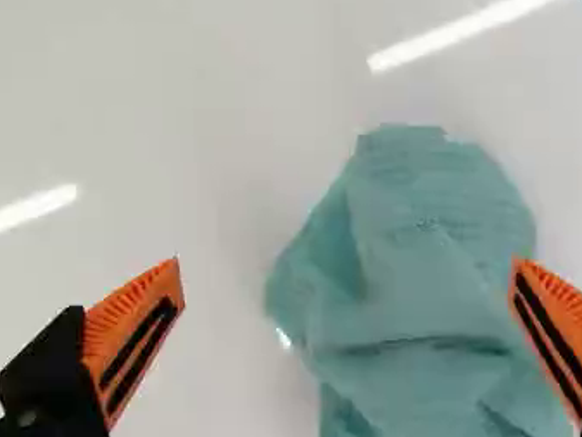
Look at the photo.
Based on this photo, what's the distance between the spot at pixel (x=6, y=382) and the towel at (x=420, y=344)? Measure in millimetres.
180mm
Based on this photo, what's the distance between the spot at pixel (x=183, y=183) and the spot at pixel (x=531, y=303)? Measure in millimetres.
240mm
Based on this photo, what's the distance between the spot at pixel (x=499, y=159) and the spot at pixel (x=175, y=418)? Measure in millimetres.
288mm
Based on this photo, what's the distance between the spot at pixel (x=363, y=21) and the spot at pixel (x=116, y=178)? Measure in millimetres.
221mm
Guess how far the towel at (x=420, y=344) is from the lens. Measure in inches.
8.8in
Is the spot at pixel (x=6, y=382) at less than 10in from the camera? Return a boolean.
true
